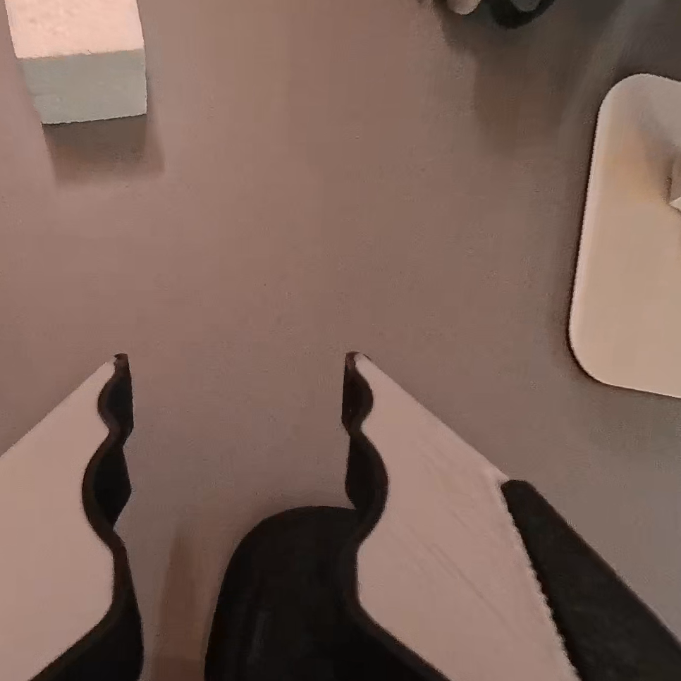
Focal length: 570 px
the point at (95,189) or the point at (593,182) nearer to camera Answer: point at (95,189)
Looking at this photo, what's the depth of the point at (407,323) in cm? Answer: 30.4
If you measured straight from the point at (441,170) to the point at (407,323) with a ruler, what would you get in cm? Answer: 8.1
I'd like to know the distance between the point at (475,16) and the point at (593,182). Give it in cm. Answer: 10.6
